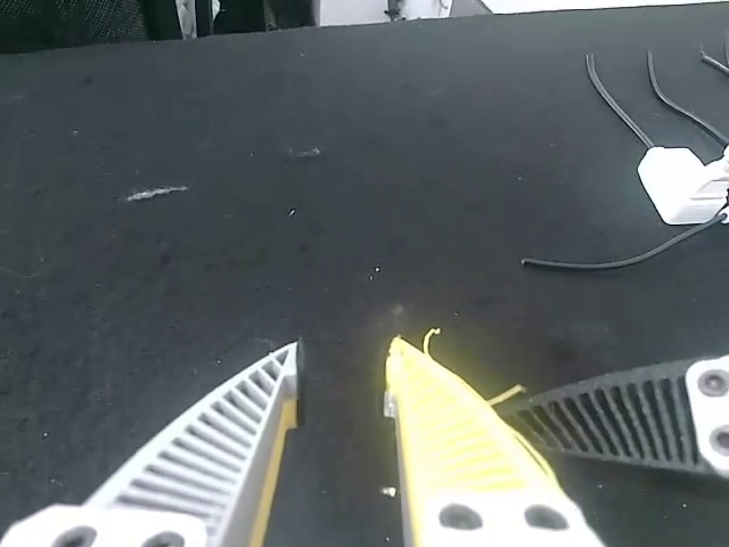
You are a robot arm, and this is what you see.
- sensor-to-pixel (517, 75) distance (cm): 39.7
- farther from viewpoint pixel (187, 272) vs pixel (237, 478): pixel (187, 272)
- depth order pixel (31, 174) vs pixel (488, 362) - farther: pixel (31, 174)
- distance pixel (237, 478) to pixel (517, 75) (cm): 39.0
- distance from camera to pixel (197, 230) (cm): 28.0
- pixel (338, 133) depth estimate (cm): 34.1
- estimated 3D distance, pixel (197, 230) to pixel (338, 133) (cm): 11.8
